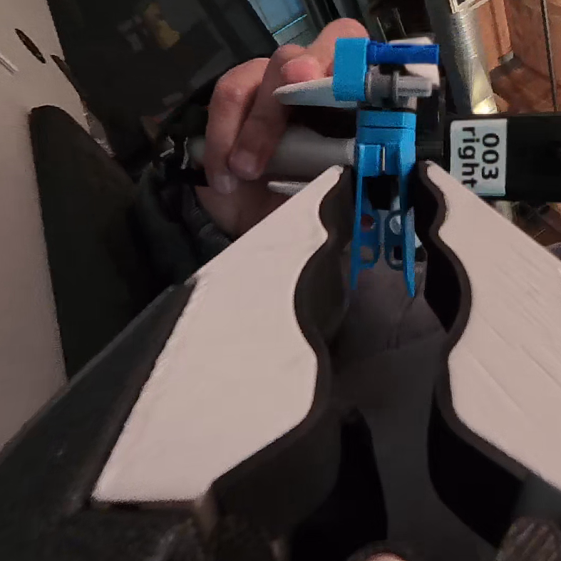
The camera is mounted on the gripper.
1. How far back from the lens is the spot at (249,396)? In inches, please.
~3.1 inches
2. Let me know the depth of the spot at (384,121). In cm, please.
~13.5 centimetres
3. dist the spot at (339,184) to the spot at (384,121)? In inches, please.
~1.0 inches
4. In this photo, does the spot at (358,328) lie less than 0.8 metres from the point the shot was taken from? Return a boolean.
true
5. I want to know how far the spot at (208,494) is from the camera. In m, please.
~0.069 metres
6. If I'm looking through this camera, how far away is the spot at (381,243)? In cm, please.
~15.2 centimetres
